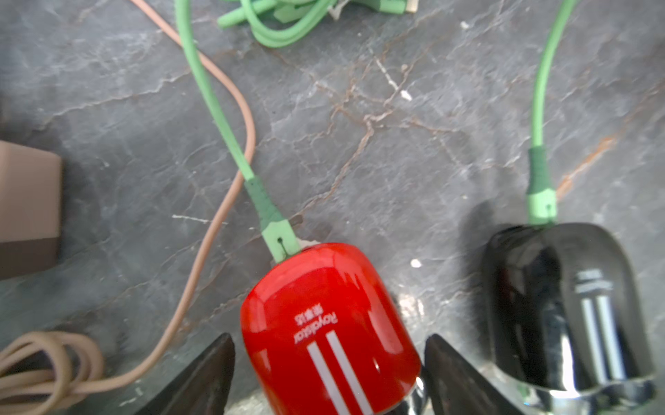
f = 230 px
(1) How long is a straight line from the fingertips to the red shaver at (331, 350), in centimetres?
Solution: 2.5 centimetres
